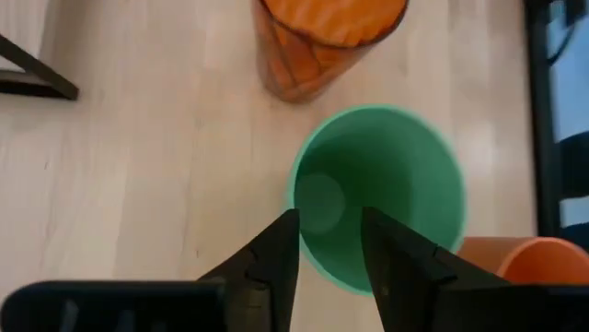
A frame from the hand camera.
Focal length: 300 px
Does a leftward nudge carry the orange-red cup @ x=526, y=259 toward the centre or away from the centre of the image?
toward the centre
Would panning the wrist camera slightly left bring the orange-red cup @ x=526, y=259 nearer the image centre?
no
